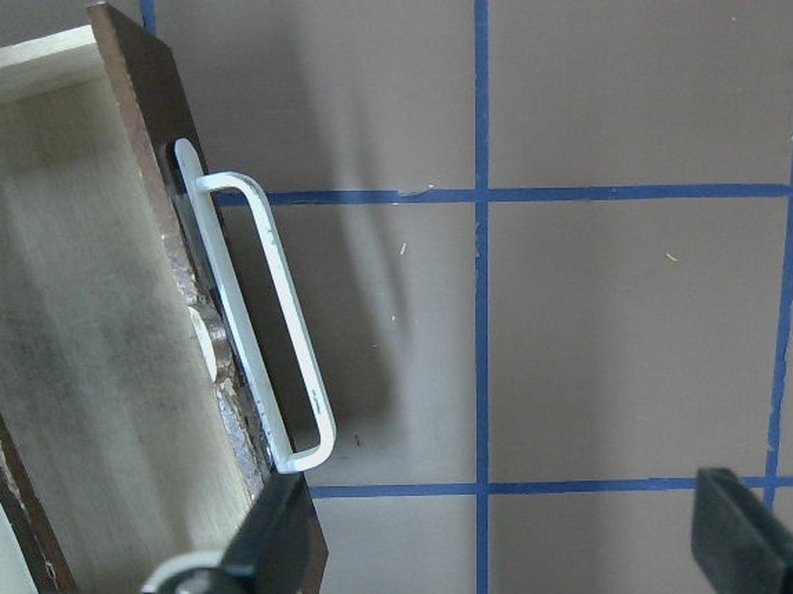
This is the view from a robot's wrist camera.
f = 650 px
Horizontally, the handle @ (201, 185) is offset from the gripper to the left.
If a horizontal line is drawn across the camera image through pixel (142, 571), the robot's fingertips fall above it.
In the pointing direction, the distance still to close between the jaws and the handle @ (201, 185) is 20.1 cm.
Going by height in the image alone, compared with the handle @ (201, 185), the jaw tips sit lower.
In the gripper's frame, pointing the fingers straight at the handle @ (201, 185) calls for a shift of 15.0 cm left and 7.5 cm up.
